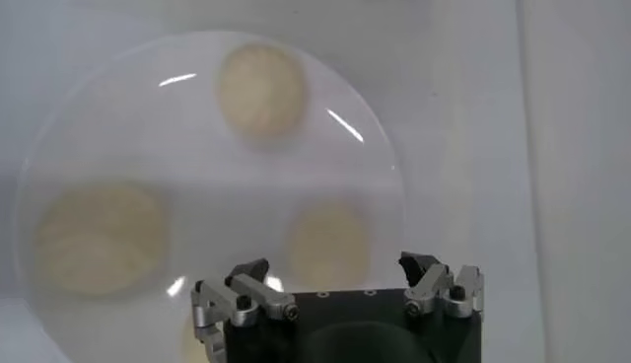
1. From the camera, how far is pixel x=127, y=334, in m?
approx. 0.252 meters
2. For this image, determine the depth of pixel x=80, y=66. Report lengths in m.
approx. 0.267 meters
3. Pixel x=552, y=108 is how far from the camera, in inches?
approx. 18.3 inches
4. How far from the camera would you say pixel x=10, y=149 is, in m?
approx. 0.243 meters
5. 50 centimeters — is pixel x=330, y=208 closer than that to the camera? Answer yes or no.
yes
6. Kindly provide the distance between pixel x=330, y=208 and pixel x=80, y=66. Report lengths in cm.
approx. 24.9 centimeters
